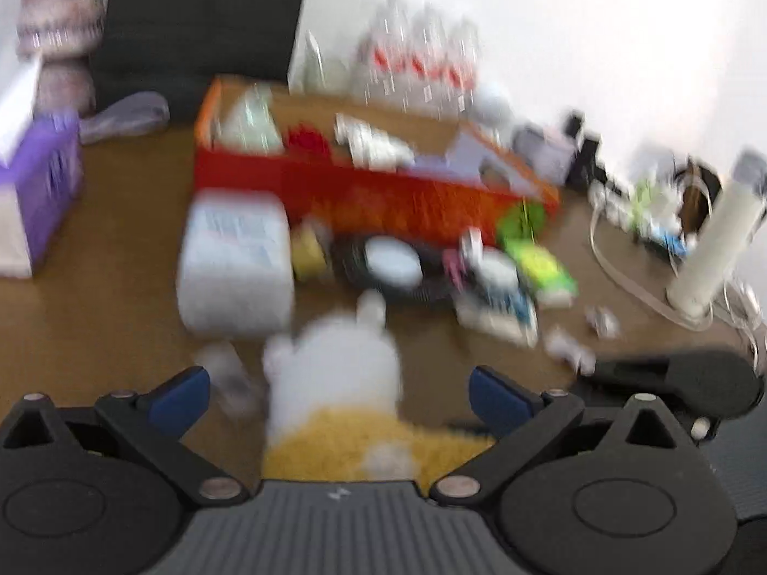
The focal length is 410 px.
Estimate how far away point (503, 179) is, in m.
0.43
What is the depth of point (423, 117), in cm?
48.4
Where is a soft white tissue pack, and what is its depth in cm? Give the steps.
Position in the image: (234, 259)
Opposite edges: (178, 264), (291, 264)
Apparent size = 291 − 178 = 113 px
Real size ≈ 6.1 cm
Distance from the camera = focal length × real size ÷ apparent size = 410 × 6.1 ÷ 113 = 22.1 cm
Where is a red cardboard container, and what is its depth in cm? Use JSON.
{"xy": [370, 188], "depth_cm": 29.3}
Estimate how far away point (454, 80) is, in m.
0.56
